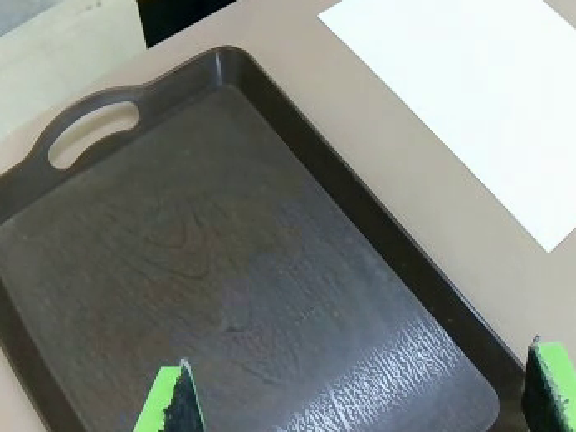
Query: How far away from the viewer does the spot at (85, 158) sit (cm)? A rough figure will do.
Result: approx. 47 cm
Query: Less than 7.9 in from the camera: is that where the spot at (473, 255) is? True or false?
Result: false
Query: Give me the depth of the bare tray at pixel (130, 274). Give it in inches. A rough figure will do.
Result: approx. 17 in
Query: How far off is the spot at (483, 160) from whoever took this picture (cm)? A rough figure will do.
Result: approx. 48 cm
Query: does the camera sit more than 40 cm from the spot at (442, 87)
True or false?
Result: true
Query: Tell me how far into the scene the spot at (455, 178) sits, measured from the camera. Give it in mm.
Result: approx. 476 mm
